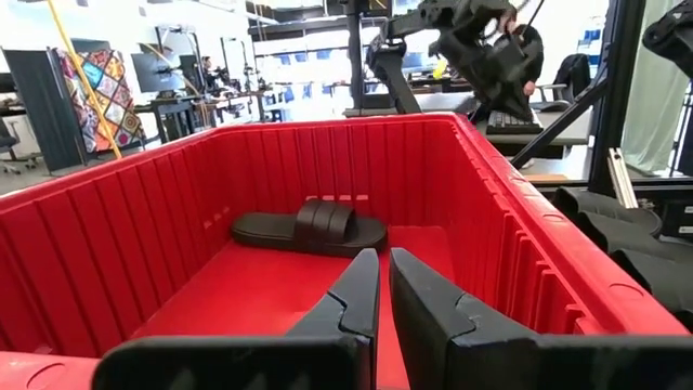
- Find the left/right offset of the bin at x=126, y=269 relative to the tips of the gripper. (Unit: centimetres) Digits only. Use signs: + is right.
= -28.0
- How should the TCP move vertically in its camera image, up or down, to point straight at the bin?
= down
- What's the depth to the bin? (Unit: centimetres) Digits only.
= 41.8
